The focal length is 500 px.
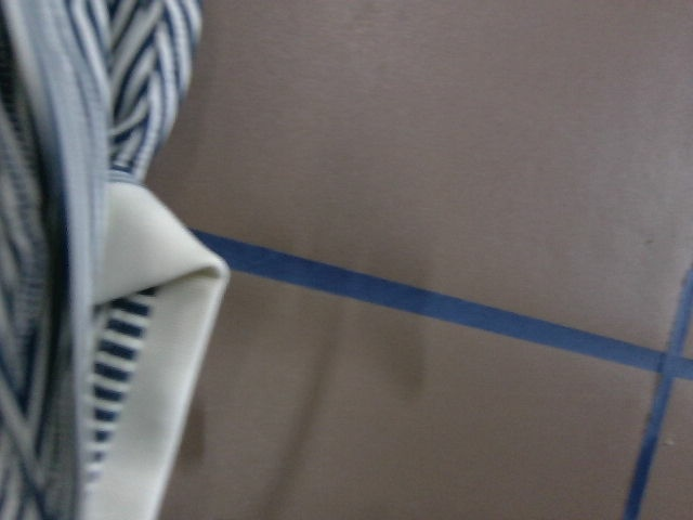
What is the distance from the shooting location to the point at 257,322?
17.0cm

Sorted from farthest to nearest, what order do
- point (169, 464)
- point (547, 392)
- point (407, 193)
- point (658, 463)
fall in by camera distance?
point (658, 463)
point (547, 392)
point (407, 193)
point (169, 464)

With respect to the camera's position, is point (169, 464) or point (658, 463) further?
point (658, 463)

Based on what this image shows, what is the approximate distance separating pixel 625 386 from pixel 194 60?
0.749 feet

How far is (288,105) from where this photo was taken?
171 millimetres

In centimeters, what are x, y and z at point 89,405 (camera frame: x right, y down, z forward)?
(-7.5, 4.3, 14.4)

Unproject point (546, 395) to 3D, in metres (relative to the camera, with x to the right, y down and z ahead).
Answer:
(0.086, 0.059, 0.216)

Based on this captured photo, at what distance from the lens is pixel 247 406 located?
171 millimetres

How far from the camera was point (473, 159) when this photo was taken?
198mm

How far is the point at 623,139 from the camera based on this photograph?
0.735 ft

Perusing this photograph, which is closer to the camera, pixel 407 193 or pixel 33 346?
pixel 33 346

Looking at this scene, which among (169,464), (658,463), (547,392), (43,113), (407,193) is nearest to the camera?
(43,113)

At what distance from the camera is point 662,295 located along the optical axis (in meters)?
0.237

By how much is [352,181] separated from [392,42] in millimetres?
53

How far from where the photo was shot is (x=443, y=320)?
19.6cm

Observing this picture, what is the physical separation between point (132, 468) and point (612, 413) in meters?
0.203

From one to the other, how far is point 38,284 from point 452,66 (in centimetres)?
15.9

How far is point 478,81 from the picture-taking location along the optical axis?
0.645 feet

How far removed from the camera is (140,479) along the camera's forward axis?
15.3 cm

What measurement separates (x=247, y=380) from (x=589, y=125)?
0.581ft

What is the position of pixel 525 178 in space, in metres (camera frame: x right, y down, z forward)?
(0.073, -0.033, 0.207)

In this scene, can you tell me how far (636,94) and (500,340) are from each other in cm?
12.8
